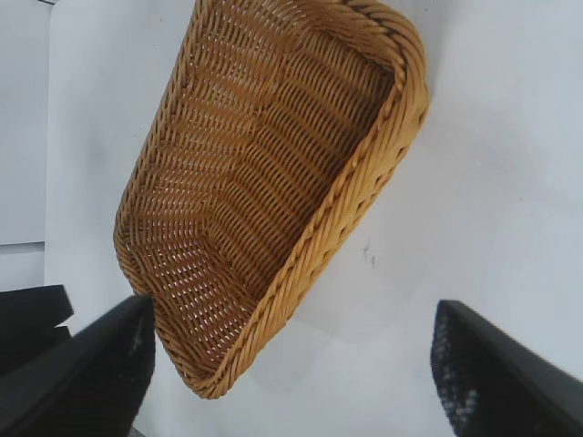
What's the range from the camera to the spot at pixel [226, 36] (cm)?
It's about 32.8 centimeters away.
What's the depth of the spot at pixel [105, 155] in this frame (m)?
The spot at pixel [105, 155] sits about 0.549 meters away.
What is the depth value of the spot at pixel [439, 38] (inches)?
Somewhere near 11.5 inches.
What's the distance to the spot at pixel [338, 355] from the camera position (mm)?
Roughly 345 millimeters.
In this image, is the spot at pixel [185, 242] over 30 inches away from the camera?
No.
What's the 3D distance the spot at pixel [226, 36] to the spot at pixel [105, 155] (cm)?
Roughly 29.1 centimeters.
